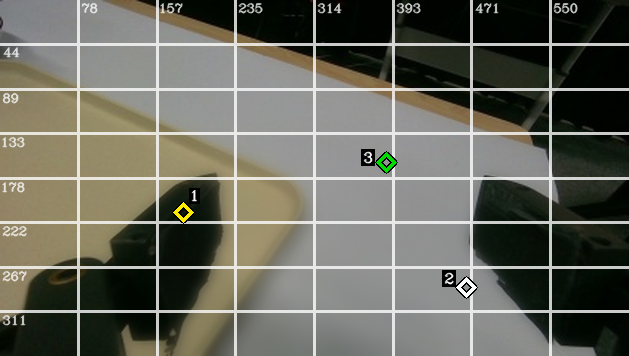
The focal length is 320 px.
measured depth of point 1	7.4 cm
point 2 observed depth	22.7 cm
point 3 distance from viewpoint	32.4 cm
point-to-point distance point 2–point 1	21.8 cm
